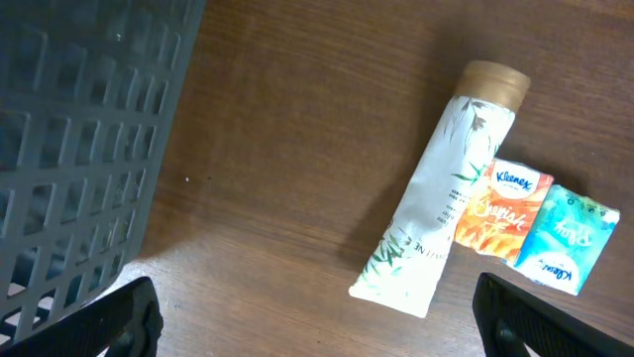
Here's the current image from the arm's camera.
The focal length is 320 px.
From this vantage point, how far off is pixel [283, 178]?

About 0.298 meters.

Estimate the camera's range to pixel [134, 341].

About 0.084 meters.

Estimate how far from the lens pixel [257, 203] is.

About 0.302 meters.

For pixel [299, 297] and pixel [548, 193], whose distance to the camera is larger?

Pixel [299, 297].

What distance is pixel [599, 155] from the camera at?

About 0.269 meters.

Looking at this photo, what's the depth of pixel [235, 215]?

About 0.304 meters.

